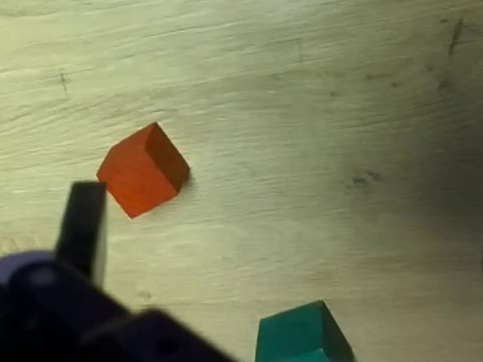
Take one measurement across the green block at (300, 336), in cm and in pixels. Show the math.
Actual span ≈ 6.0 cm
Edges: (256, 341), (343, 333)
Span in the image = sqrt((343 - 256)^2 + (341 - 333)^2) = 87 px
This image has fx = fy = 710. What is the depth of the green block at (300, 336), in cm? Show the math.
Depth = focal length * actual span / span in the image = 710 * 6.0 / 87 = 49.0 cm
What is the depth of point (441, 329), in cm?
49.6
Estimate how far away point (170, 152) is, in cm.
46.6
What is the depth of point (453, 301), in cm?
48.4
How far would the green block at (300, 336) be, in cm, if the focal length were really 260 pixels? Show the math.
Depth = focal length * actual span / span in the image = 260 * 6.0 / 87 = 17.9 cm
